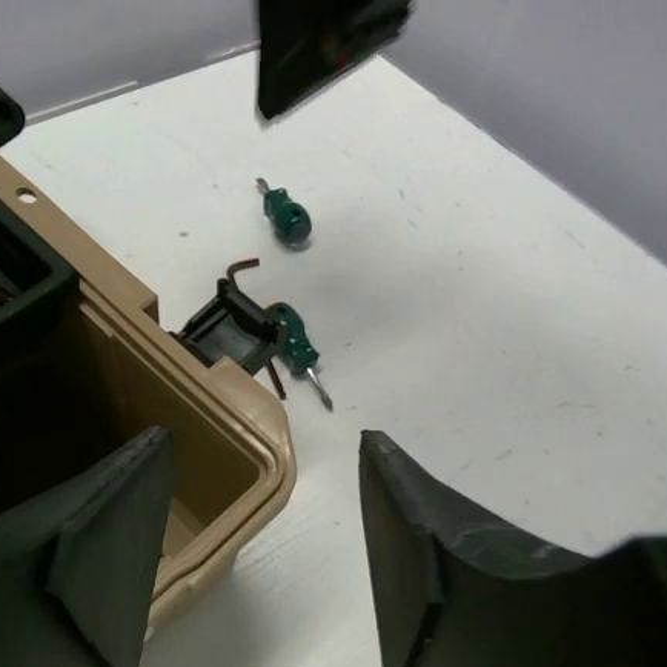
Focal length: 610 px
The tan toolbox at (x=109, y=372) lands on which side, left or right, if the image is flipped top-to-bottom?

Left.

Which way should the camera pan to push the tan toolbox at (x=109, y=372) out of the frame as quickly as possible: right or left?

Right.

